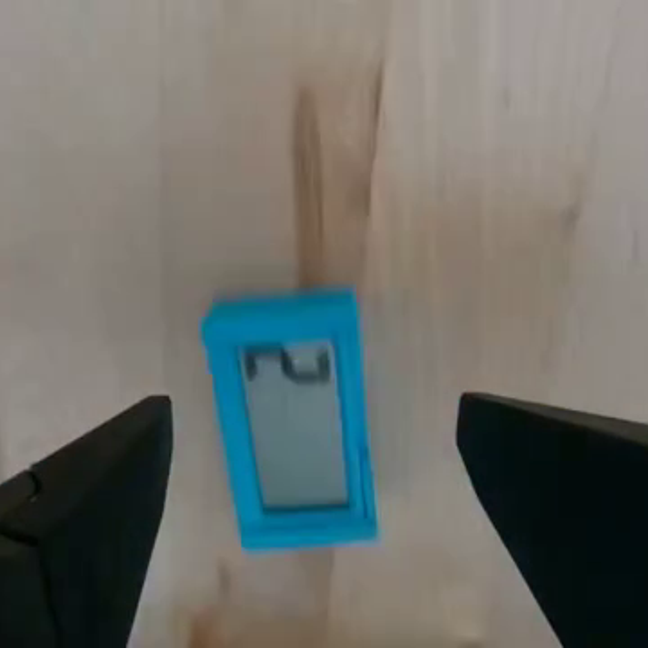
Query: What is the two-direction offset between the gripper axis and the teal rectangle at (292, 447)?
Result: 5 mm to the left and 21 mm down
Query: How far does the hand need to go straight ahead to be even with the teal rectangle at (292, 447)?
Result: 24 mm
